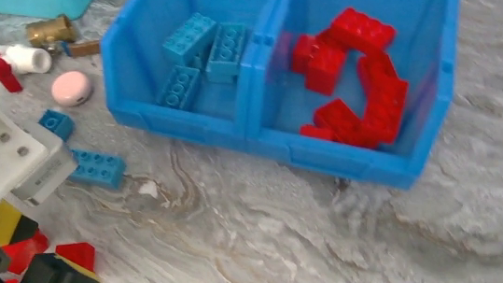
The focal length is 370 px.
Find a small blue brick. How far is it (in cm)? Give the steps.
Position in the image: (56, 122)
Edges: (44, 113), (72, 133)
Span in pixels = √((72 − 44)² + (133 − 113)²) = 34 px
Physical span ≈ 4.0 cm
Distance from the camera = focal length × physical span / span in pixels = 370 × 4.0 / 34 = 43.5 cm
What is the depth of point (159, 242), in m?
0.360
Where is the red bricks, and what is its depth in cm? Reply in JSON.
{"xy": [324, 69], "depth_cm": 38.4}
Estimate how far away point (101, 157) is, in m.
0.390
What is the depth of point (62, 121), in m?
0.422
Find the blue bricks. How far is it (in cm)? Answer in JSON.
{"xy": [188, 37], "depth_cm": 42.3}
